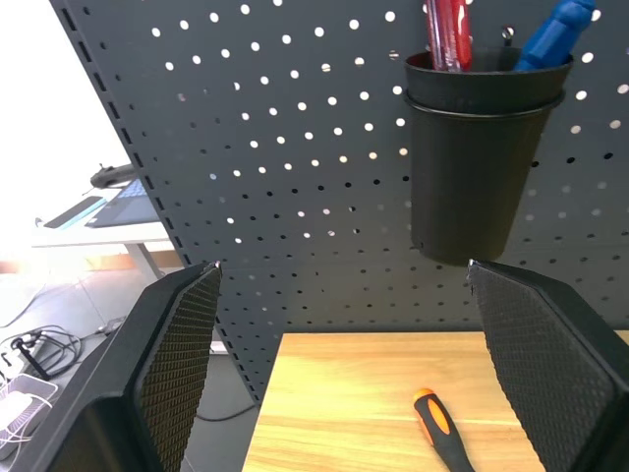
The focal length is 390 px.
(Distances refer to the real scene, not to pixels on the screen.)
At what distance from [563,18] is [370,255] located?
23.3 centimetres

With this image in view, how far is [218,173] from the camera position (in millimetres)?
345

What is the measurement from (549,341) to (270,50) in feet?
0.83

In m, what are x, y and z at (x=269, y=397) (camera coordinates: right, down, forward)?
(-0.046, 0.165, 0.397)

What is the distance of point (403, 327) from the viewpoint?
0.42 m

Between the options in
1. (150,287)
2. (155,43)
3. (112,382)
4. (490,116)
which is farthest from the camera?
(155,43)

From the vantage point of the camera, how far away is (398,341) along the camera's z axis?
0.42 m

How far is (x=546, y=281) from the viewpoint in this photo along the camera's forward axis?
79 millimetres

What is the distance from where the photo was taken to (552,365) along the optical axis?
0.07 metres

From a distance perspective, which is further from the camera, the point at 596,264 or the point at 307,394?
the point at 307,394

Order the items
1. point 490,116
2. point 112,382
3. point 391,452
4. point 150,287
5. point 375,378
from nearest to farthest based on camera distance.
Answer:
point 112,382 → point 150,287 → point 490,116 → point 391,452 → point 375,378

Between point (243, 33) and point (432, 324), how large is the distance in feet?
1.08

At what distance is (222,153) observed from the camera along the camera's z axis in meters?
0.33

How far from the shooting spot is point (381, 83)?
265 mm

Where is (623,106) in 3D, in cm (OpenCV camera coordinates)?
(19.7, -8.4, 24.4)

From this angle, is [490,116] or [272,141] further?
[272,141]

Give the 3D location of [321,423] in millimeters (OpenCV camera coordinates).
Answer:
(7, 175, 362)

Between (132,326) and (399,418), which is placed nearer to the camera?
(132,326)

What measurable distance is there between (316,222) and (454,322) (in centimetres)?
18.3

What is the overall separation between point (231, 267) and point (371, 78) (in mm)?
251

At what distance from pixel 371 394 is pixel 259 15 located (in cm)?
33.4

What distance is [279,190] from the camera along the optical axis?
0.34 metres

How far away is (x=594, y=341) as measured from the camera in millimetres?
63
